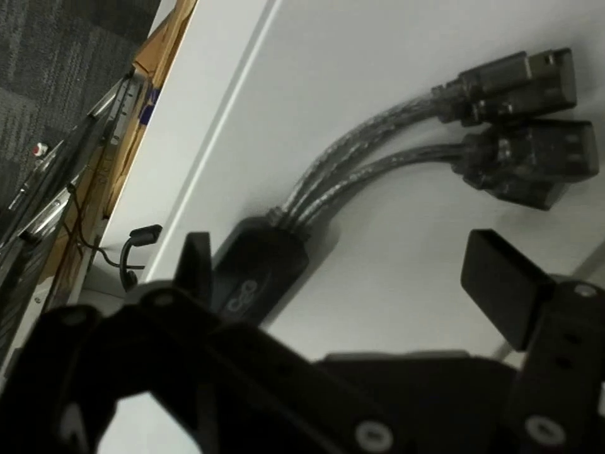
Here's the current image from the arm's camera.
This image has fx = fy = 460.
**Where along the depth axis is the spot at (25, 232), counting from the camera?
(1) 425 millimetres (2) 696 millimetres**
(2)

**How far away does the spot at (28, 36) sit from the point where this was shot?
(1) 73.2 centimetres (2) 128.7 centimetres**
(2)

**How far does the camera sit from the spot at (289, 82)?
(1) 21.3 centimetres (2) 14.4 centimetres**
(2)

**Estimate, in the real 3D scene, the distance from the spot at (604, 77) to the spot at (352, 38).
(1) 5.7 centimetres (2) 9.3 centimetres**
(2)

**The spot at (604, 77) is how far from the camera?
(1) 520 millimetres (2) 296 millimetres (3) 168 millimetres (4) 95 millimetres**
(3)

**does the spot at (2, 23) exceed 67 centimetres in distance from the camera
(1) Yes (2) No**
(1)

